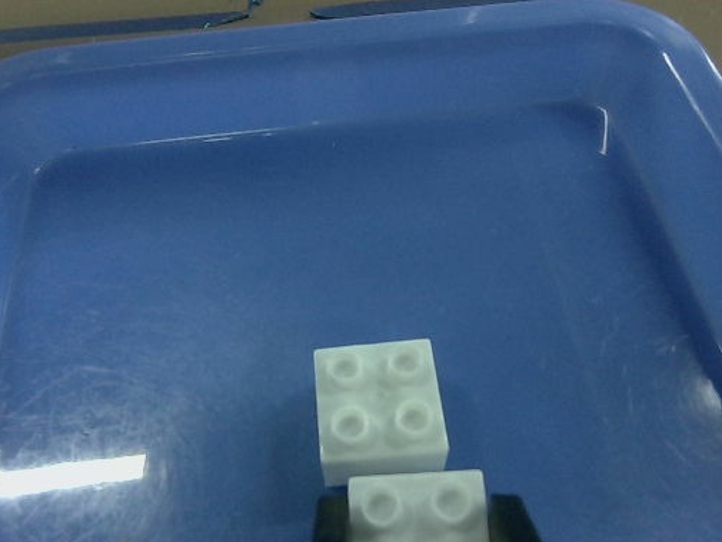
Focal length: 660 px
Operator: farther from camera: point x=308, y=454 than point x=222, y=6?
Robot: No
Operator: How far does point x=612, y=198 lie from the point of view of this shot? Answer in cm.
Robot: About 23.0 centimeters
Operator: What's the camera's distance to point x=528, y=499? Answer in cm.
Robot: About 17.2 centimeters
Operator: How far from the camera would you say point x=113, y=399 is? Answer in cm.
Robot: About 19.4 centimeters
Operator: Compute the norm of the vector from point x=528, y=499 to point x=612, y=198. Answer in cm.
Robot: About 11.3 centimeters
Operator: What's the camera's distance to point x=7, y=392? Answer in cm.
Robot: About 19.7 centimeters
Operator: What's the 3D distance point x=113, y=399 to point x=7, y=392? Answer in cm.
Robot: About 3.2 centimeters
